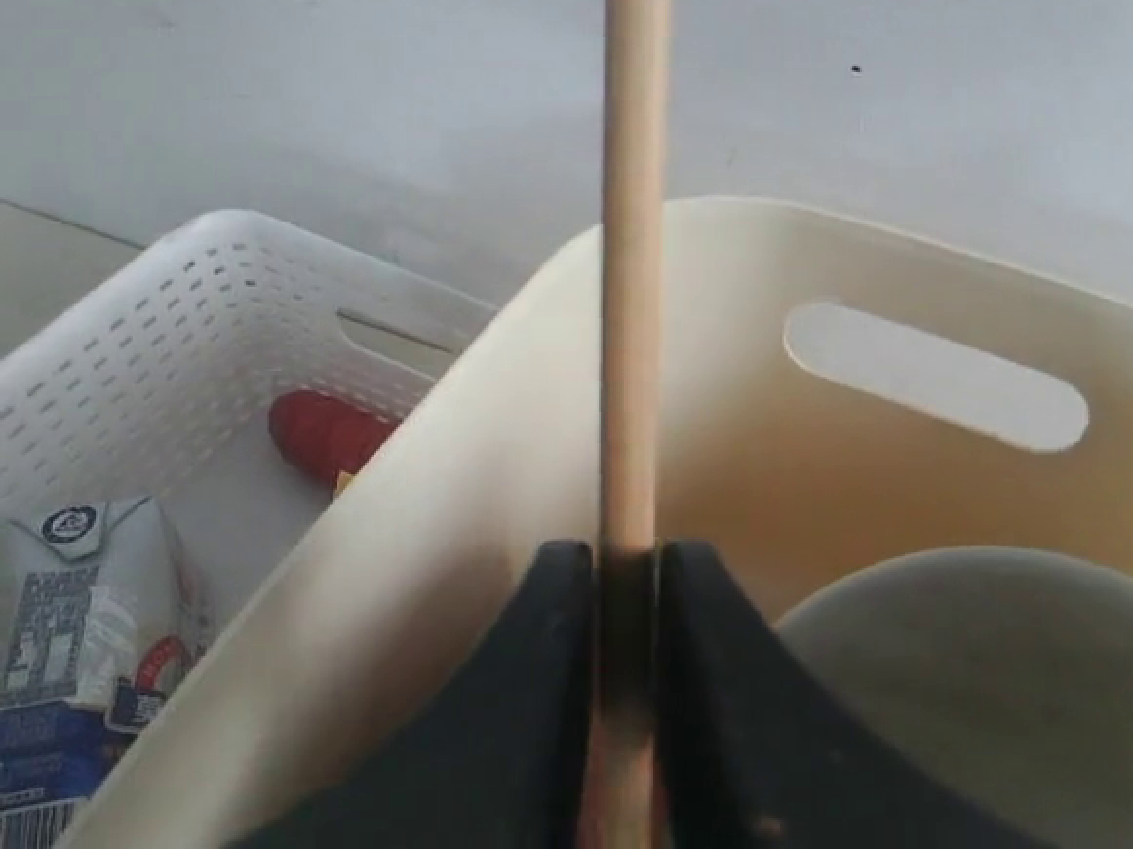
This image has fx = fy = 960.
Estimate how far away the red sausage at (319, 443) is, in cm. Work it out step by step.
Actual span ~ 2.9 cm
Endpoints: (304, 474), (342, 399)
Apparent span = sqrt((342 - 304)**2 + (474 - 399)**2) = 84 px
Depth = focal length * actual span / apparent span = 960 * 2.9 / 84 = 33.1 cm
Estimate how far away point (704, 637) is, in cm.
9.1
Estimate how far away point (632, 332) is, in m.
0.099
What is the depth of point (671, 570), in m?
0.106
